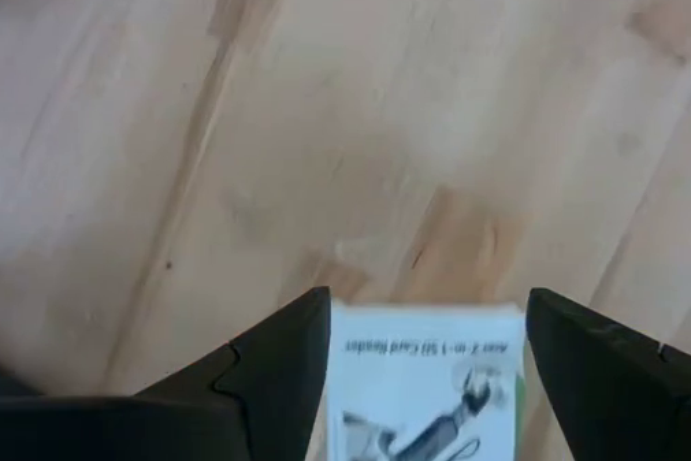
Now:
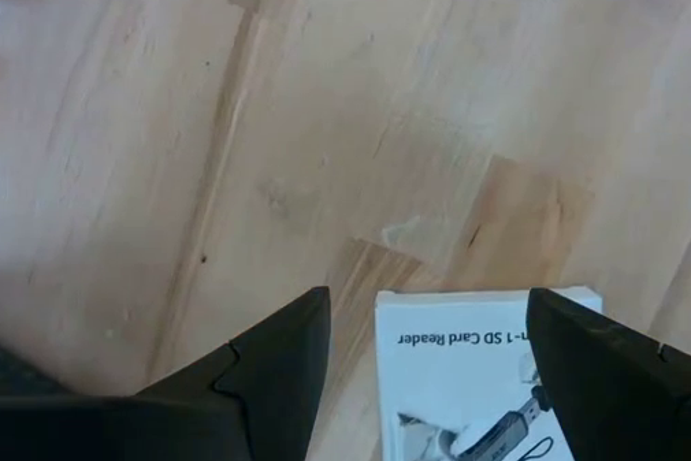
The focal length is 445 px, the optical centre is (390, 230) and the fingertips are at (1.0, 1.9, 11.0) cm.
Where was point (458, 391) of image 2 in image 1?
[397, 395]
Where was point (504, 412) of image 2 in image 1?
[436, 415]
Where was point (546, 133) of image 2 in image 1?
[486, 166]
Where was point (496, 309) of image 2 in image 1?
[435, 322]
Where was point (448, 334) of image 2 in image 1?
[390, 344]
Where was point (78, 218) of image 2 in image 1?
[50, 221]
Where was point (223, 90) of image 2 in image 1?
[197, 112]
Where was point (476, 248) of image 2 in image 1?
[420, 266]
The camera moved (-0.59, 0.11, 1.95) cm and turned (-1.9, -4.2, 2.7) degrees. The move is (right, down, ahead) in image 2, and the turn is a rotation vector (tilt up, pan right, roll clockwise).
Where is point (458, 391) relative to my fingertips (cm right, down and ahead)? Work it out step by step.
In image 1: (397, 395)
Lens distortion: small
Without the rotation = (397, 395) rotated by (1.9, 4.2, -2.7) degrees = (437, 378)
Parallax in x = 437 - 458 = -21 px
Pixels from centre = 437 - 390 = 47 px
Depth = (focal length · move right - pixels from centre · move ahead) / parallax = (445 · (-0.59) - 47 · 1.95) / (-21) = (-262.55 - 91.65) / (-21) = -354.2 / (-21) = 16.9 cm
Right of the camera = (x - centre x) · depth / focal length = (458 - 390) · 16.9 / 445 = 2.6 cm
Down from the camera = (y - centre y) · depth / focal length = (391 - 230) · 16.9 / 445 = 6.1 cm
Offset = (right, down, depth) - fingertips = (2.6, 6.1, 16.9) - (1.0, 1.9, 11.0) = (1.6, 4.2, 5.9) cm
Between the fingers? no
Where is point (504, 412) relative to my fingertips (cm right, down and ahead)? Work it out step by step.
In image 1: (436, 415)
Lens distortion: small
Without the rotation = (436, 415) rotated by (1.9, 4.2, -2.7) degrees = (477, 397)
Parallax in x = 477 - 504 = -27 px
Pixels from centre = 477 - 390 = 87 px
Depth = (focal length · move right - pixels from centre · move ahead) / parallax = (445 · (-0.59) - 87 · 1.95) / (-27) = (-262.55 - 169.65) / (-27) = -432.2 / (-27) = 16.0 cm
Right of the camera = (x - centre x) · depth / focal length = (504 - 390) · 16.0 / 445 = 4.1 cm
Down from the camera = (y - centre y) · depth / focal length = (412 - 230) · 16.0 / 445 = 6.5 cm
Offset = (right, down, depth) - fingertips = (4.1, 6.5, 16.0) - (1.0, 1.9, 11.0) = (3.1, 4.6, 5.0) cm
Between the fingers? no
